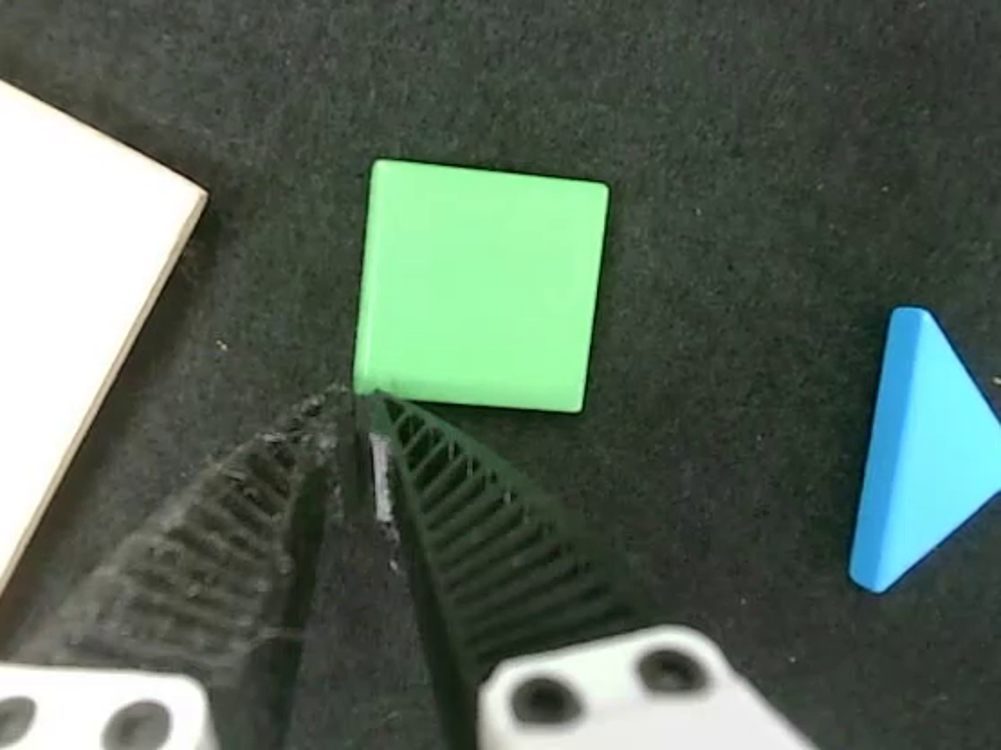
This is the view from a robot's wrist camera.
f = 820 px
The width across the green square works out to 3.7 cm.
